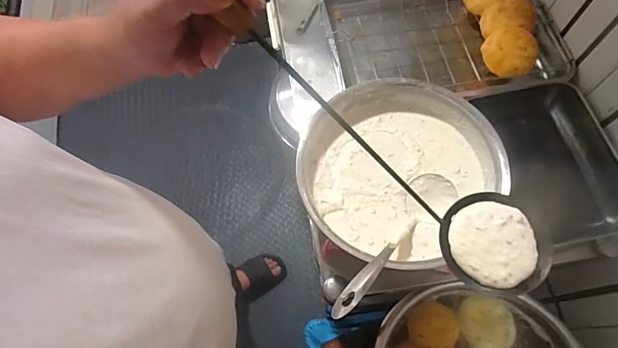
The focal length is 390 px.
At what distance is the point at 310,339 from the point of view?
1.21 m

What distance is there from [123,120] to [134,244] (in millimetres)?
1368

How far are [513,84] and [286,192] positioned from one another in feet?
3.06

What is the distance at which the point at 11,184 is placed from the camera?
246 millimetres

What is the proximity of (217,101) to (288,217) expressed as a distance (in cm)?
57.2

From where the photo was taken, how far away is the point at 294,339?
48.81 inches

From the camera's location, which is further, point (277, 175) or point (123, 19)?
point (277, 175)

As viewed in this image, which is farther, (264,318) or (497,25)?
(264,318)

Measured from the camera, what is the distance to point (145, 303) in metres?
0.29

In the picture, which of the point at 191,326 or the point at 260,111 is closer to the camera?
the point at 191,326

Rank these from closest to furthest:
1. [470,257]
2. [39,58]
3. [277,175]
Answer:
[39,58] → [470,257] → [277,175]

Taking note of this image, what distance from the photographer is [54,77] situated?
1.065ft

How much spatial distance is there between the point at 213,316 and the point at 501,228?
0.960 ft

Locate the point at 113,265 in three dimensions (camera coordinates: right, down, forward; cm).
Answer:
(-14.3, 6.6, 28.2)

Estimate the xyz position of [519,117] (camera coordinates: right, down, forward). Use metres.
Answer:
(0.349, -0.094, 0.659)

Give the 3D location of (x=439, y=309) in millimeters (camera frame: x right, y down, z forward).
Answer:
(230, 238, 695)

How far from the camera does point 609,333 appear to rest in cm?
67.7

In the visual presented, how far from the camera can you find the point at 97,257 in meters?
0.27

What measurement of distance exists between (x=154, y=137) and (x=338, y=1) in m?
1.03

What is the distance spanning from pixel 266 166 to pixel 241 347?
0.64 m

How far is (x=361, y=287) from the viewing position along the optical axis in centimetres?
45.9

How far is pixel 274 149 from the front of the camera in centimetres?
152.1

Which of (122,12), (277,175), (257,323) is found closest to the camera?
(122,12)
